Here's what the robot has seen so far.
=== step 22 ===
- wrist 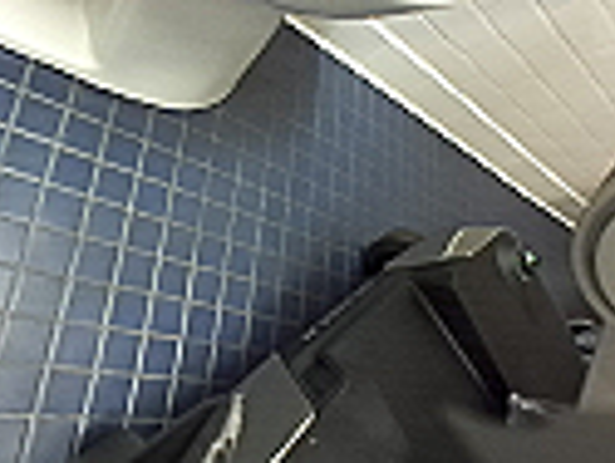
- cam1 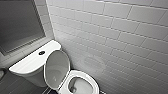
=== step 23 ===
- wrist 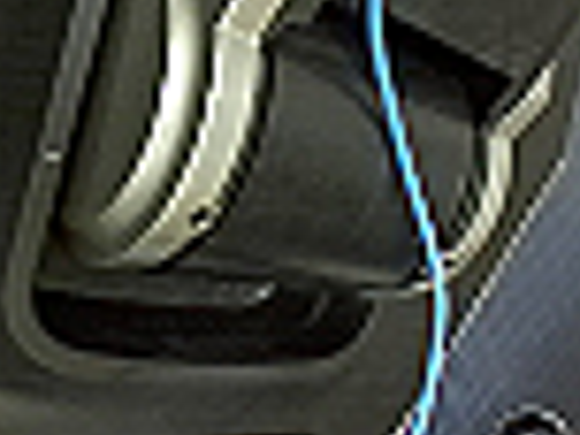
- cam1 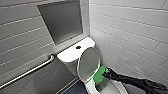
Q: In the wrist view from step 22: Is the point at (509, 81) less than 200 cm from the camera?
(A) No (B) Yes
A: B
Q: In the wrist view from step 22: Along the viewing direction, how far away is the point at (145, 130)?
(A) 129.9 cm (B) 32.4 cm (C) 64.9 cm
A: C
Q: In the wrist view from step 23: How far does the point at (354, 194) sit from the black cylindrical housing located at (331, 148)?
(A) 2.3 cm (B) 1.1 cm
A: A
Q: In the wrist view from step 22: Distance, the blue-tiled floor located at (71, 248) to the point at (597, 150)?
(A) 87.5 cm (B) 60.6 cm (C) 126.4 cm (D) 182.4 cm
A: C
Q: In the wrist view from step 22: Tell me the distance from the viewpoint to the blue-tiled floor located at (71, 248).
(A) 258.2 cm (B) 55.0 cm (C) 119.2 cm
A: B
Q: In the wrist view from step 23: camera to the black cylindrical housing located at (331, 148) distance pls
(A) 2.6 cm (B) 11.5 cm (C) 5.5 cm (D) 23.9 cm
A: D
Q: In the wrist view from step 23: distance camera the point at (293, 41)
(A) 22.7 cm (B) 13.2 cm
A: A
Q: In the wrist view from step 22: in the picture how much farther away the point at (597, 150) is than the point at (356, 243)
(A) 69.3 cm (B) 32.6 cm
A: B
